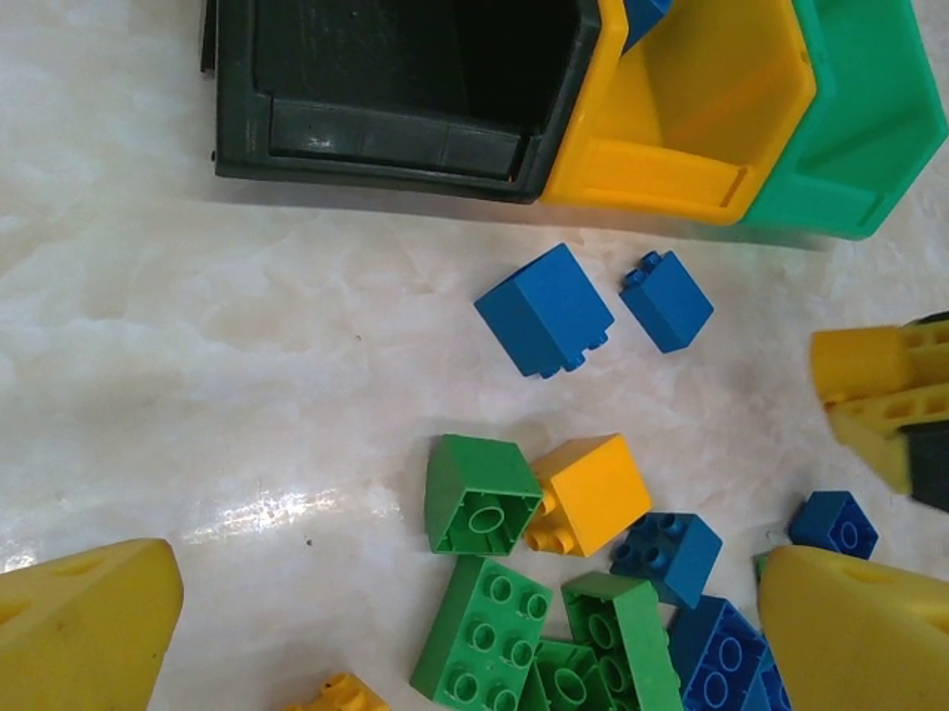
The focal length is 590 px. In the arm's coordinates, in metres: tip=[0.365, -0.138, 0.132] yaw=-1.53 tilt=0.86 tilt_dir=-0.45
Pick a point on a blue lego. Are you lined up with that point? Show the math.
Blue lego: at (549, 317)
Where the gripper would land if lowered straight down: (297, 548)
Offset right in the image ≈ 0.078 m
Offset up in the image ≈ 0.084 m
Image right, in the arm's axes = (cos(yaw), sin(yaw)) = (cos(-1.53), sin(-1.53)) = (0.041, -0.999)
Image up, in the arm's axes = (-sin(yaw), cos(yaw)) = (0.999, 0.041)
Move = offset right · image right + offset up · image up = 0.078 · (0.041, -0.999) + 0.084 · (0.999, 0.041) = (0.087, -0.074) m
Goal = tip + move = (0.365, -0.138) + (0.087, -0.074) = (0.452, -0.212) m
Distance to move = √(0.087² + (-0.074)²) = 0.114 m
Lined up (within 0.02 m)? 0.114 ≥ 0.02, so no
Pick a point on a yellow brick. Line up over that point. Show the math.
Yellow brick: at (590, 482)
Where the gripper would land if lowered straight down: (297, 548)
Offset right in the image ≈ 0.097 m
Offset up in the image ≈ 0.024 m
Image right, in the arm's axes = (cos(yaw), sin(yaw)) = (cos(-1.53), sin(-1.53)) = (0.041, -0.999)
Image up, in the arm's axes = (-sin(yaw), cos(yaw)) = (0.999, 0.041)
Move = offset right · image right + offset up · image up = 0.097 · (0.041, -0.999) + 0.024 · (0.999, 0.041) = (0.028, -0.096) m
Goal = tip + move = (0.365, -0.138) + (0.028, -0.096) = (0.393, -0.234) m
Distance to move = √(0.028² + (-0.096)²) = 0.100 m
Lined up to begin with (within 0.02 m)? 0.100 ≥ 0.02, so no
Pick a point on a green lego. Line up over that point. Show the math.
Green lego: at (476, 658)
Where the gripper would land if lowered straight down: (297, 548)
Offset right in the image ≈ 0.058 m
Offset up in the image ≈ -0.034 m
Image right, in the arm's axes = (cos(yaw), sin(yaw)) = (cos(-1.53), sin(-1.53)) = (0.041, -0.999)
Image up, in the arm's axes = (-sin(yaw), cos(yaw)) = (0.999, 0.041)
Move = offset right · image right + offset up · image up = 0.058 · (0.041, -0.999) + (-0.034) · (0.999, 0.041) = (-0.032, -0.059) m
Goal = tip + move = (0.365, -0.138) + (-0.032, -0.059) = (0.333, -0.197) m
Distance to move = √((-0.032)² + (-0.059)²) = 0.067 m
Lined up to begin with (within 0.02 m)? 0.067 ≥ 0.02, so no
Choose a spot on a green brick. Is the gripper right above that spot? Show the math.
Green brick: at (611, 608)
Where the gripper would land if lowered straight down: (297, 548)
Offset right in the image ≈ 0.118 m
Offset up in the image ≈ -0.022 m
Image right, in the arm's axes = (cos(yaw), sin(yaw)) = (cos(-1.53), sin(-1.53)) = (0.041, -0.999)
Image up, in the arm's axes = (-sin(yaw), cos(yaw)) = (0.999, 0.041)
Move = offset right · image right + offset up · image up = 0.118 · (0.041, -0.999) + (-0.022) · (0.999, 0.041) = (-0.017, -0.119) m
Goal = tip + move = (0.365, -0.138) + (-0.017, -0.119) = (0.348, -0.257) m
Distance to move = √((-0.017)² + (-0.119)²) = 0.120 m
Lined up (within 0.02 m)? 0.120 ≥ 0.02, so no
